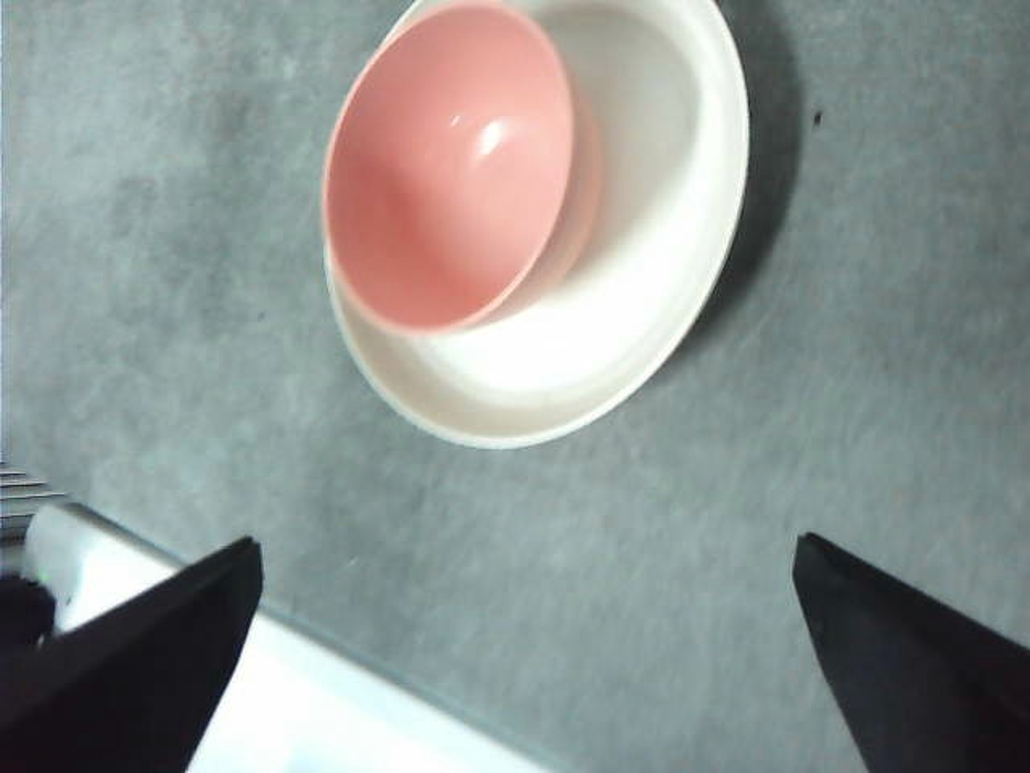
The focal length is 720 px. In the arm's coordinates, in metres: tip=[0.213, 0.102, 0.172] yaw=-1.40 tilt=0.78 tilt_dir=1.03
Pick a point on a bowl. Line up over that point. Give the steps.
Bowl: pixel (459, 184)
Where the gripper would land: (800, 515)
Gap right in the image: about -0.139 m
Gap up in the image: about 0.141 m
Image right, in the arm's axes = (cos(yaw), sin(yaw)) = (cos(-1.40), sin(-1.40)) = (0.170, -0.985)
Image up, in the arm's axes = (-sin(yaw), cos(yaw)) = (0.985, 0.170)
Move = gap right * image right + gap up * image up = -0.139 * (0.170, -0.985) + 0.141 * (0.985, 0.170) = (0.115, 0.161) m
New position = tip + move = (0.213, 0.102) + (0.115, 0.161) = (0.328, 0.263) m
Distance to move = sqrt(0.115^2 + 0.161^2) = 0.198 m
Lined up already (within 0.02 m)? 0.198 >= 0.02, so no
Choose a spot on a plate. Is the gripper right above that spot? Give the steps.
Plate: pixel (512, 382)
Where the gripper would land: (800, 515)
Gap right in the image: about -0.112 m
Gap up in the image: about 0.050 m
Image right, in the arm's axes = (cos(yaw), sin(yaw)) = (cos(-1.40), sin(-1.40)) = (0.170, -0.985)
Image up, in the arm's axes = (-sin(yaw), cos(yaw)) = (0.985, 0.170)
Move = gap right * image right + gap up * image up = -0.112 * (0.170, -0.985) + 0.050 * (0.985, 0.170) = (0.030, 0.119) m
New position = tip + move = (0.213, 0.102) + (0.030, 0.119) = (0.243, 0.221) m
Distance to move = sqrt(0.030^2 + 0.119^2) = 0.123 m
Lined up (within 0.02 m)? 0.123 >= 0.02, so no
